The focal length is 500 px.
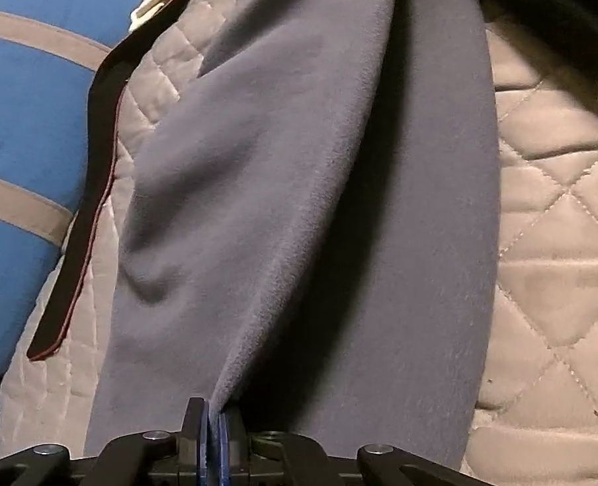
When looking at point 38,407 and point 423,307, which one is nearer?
point 423,307

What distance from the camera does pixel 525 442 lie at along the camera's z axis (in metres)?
0.139

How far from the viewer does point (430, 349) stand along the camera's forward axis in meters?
0.168

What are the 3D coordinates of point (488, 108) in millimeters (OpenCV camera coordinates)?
(83, -58, 198)

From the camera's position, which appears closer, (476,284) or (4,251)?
(476,284)

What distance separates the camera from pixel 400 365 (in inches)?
6.74

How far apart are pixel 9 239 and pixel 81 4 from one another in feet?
1.099

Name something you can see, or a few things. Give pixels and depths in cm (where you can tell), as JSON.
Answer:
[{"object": "trousers", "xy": [318, 171]}, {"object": "bed", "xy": [556, 224], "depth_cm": 16.8}]

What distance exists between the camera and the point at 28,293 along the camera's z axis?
490 millimetres

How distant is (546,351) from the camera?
150 mm

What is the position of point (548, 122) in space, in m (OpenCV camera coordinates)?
(0.107, -0.052, 0.186)

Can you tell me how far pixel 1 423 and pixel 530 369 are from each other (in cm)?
50.0

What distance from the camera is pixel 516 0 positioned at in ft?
0.653

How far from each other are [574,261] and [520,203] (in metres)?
0.032

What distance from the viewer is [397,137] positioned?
0.211 meters

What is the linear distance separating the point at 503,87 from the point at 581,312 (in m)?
0.107

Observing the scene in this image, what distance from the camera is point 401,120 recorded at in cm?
21.3
